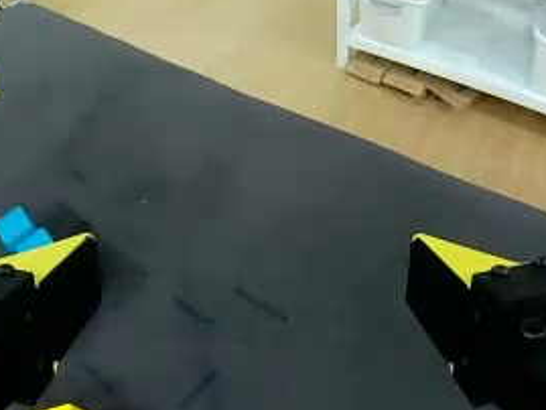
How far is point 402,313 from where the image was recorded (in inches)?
11.19

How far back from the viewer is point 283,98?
1568 millimetres

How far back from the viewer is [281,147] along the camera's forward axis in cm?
39.3

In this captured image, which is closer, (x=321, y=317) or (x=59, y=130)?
(x=321, y=317)

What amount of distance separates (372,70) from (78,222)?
1.43m

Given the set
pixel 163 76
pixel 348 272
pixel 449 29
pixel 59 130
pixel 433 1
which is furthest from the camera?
pixel 449 29

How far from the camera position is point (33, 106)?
18.03 inches

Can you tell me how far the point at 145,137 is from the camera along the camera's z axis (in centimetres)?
41.5

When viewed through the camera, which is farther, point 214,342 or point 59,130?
point 59,130

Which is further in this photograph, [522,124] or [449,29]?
[449,29]

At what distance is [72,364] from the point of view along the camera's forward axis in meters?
0.27

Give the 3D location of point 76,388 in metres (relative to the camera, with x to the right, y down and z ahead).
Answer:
(-0.132, 0.137, 0.259)

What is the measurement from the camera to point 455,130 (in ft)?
4.49

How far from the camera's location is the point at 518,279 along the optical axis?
7.5cm

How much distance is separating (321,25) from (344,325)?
1.83 metres

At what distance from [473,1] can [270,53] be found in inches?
35.98

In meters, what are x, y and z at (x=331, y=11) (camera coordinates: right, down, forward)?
(0.295, -0.940, 1.937)

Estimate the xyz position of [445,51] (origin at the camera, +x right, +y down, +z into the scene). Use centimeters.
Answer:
(63.1, -52.6, 139.1)

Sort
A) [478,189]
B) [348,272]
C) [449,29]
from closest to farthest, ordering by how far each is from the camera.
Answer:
[348,272]
[478,189]
[449,29]

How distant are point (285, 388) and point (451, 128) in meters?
1.33

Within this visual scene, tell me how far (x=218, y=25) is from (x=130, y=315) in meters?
1.89

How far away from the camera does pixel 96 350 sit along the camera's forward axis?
27.8 centimetres

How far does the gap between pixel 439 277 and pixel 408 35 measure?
1494 millimetres
